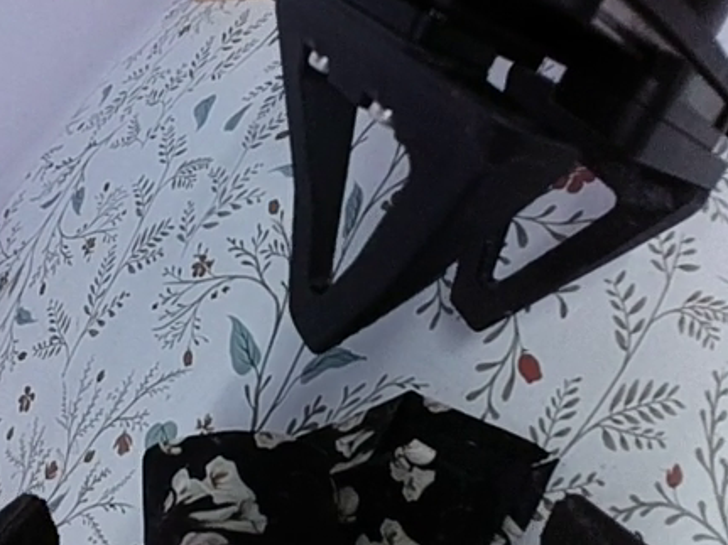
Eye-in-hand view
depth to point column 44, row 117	47.7 centimeters
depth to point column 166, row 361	26.1 centimeters
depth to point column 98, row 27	48.6 centimeters
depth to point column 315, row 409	21.4 centimeters
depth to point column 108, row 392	26.8 centimeters
